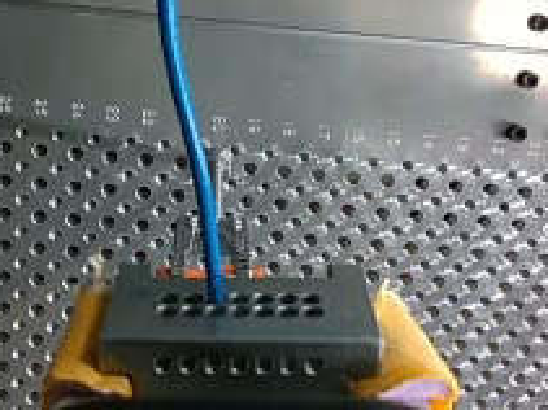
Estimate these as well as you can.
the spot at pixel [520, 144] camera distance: 45.4 cm
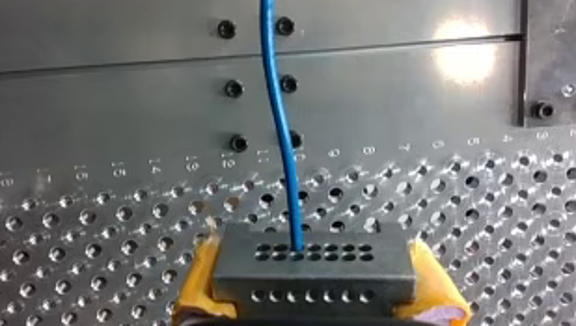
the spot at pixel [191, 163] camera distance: 31.4 cm
